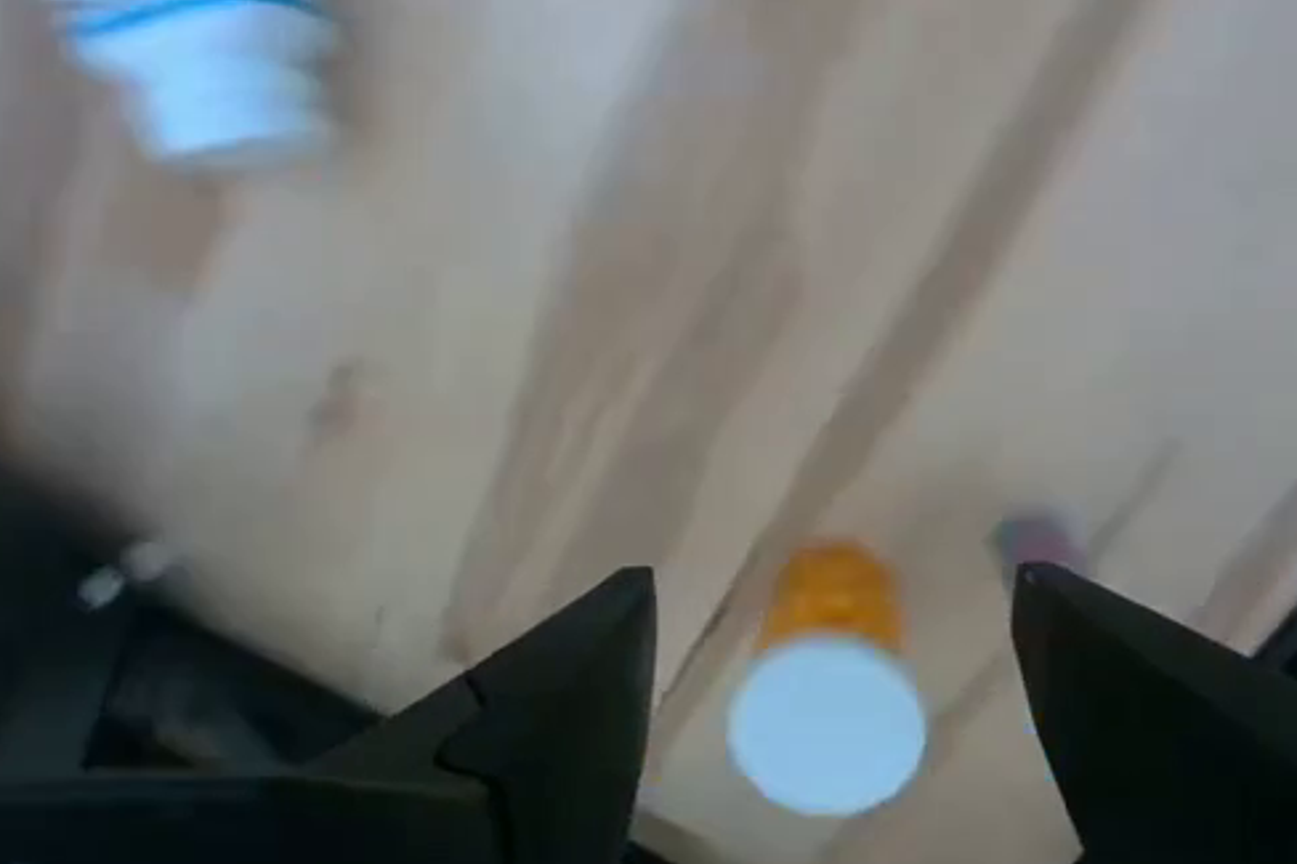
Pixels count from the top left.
### Find the depth of the white cap at pixel <827, 692>.
A: 9.1 cm
B: 2.1 cm
C: 4.3 cm
D: 19.1 cm
D: 19.1 cm

### Is the white cap at pixel <827, 692> more than 8 cm in width?
A: Yes
B: No
B: No

